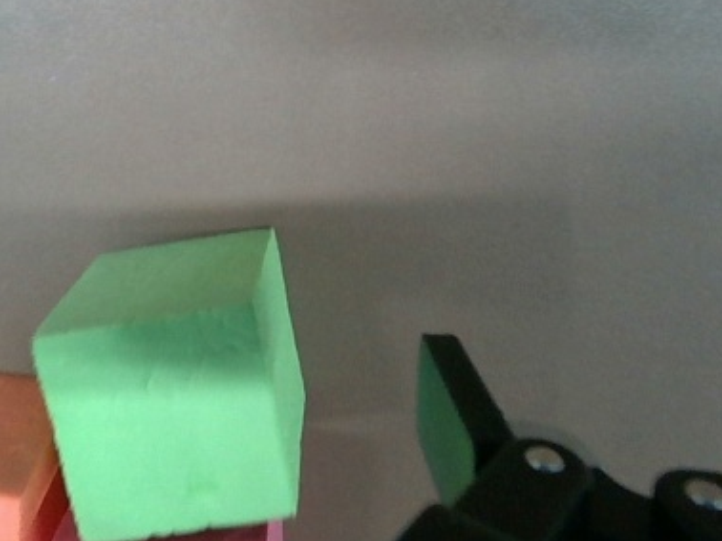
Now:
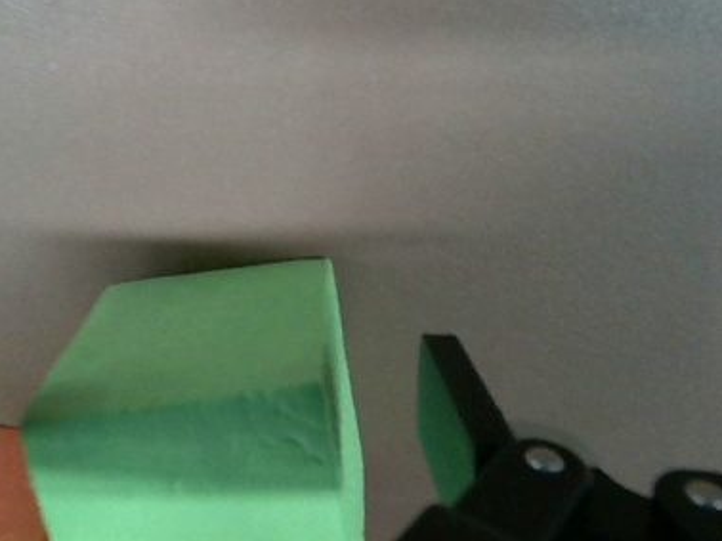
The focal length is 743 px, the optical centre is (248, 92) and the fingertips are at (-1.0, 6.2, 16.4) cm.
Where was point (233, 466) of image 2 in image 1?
[190, 368]
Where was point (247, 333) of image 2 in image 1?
[204, 278]
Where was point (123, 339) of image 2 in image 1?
[108, 289]
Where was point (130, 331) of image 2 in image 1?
[114, 284]
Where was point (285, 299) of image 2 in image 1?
[236, 256]
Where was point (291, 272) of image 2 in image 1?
[243, 238]
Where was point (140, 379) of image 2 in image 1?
[122, 311]
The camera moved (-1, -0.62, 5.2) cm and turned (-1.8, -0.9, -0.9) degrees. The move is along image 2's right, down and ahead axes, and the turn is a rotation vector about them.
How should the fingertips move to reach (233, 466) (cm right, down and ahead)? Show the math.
Match in image 1: (190, 368)
Lens distortion: small
Without the rotation = (190, 368) rotated by (1.8, 0.9, 0.9) degrees = (198, 341)
Shift in y = 341 − 466 = -125 px
Pixels from centre = 341 − 92 = 249 px
Depth = (focal length × move down − pixels from centre × move ahead) / shift = (743 × (-0.62) − 249 × 5.2) / (-125) = (-460.66 − 1294.8) / (-125) = -1755.46 / (-125) = 14.0 cm
Right of the camera = (x − centre x) × depth / focal length = (233 − 248) × 14.0 / 743 = -0.3 cm
Down from the camera = (y − centre y) × depth / focal length = (466 − 92) × 14.0 / 743 = 7.0 cm
From the fingertips = (right, down, depth) − fingertips = (-0.3, 7.0, 14.0) − (-1.0, 6.2, 16.4) = (0.7, 0.8, -2.4) cm
Between the fingers? yes
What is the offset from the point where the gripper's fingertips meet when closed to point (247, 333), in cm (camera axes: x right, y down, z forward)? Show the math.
Match in image 1: (204, 278)
Lens distortion: small
Without the rotation = (204, 278) rotated by (1.8, 0.9, 0.9) degrees = (213, 253)
Shift in y = 253 − 333 = -80 px
Pixels from centre = 253 − 92 = 161 px
Depth = (focal length × move down − pixels from centre × move ahead) / shift = (743 × (-0.62) − 161 × 5.2) / (-80) = (-460.66 − 837.2) / (-80) = -1297.86 / (-80) = 16.2 cm
Right of the camera = (x − centre x) × depth / focal length = (247 − 248) × 16.2 / 743 = 0.0 cm
Down from the camera = (y − centre y) × depth / focal length = (333 − 92) × 16.2 / 743 = 5.3 cm
From the fingertips = (right, down, depth) − fingertips = (0.0, 5.3, 16.2) − (-1.0, 6.2, 16.4) = (1.0, -0.9, -0.2) cm
Between the fingers? yes
